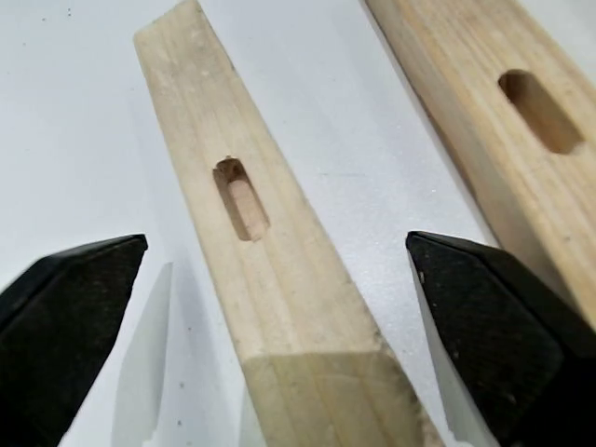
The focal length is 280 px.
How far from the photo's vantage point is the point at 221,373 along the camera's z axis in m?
0.10

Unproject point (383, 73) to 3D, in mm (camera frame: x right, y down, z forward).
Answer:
(39, -73, 127)

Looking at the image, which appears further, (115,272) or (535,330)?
(115,272)

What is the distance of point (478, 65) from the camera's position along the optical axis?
0.09 m

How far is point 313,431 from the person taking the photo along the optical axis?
6.6 cm

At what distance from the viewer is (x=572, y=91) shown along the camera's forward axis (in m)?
0.08

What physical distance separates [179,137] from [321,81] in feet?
0.23

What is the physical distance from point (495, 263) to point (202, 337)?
0.09 metres

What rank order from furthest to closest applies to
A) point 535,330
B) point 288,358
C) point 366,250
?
point 366,250 > point 288,358 > point 535,330

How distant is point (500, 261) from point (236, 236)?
7.1 cm

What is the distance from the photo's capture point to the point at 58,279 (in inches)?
2.48

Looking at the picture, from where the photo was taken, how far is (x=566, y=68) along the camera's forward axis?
3.28 inches

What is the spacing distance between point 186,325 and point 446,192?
10.7cm

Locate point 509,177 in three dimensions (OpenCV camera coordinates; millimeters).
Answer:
(58, -16, 76)

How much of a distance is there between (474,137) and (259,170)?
68 mm

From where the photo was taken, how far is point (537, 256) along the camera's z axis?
7.3 cm

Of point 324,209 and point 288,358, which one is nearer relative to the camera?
point 288,358

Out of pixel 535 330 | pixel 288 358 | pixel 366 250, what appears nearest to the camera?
pixel 535 330

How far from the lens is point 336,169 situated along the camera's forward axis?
4.49 inches

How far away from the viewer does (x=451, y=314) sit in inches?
2.90

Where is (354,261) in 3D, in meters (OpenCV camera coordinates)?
(0.021, 0.009, 0.100)

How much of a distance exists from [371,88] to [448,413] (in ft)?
0.41

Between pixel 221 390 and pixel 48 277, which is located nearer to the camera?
pixel 48 277
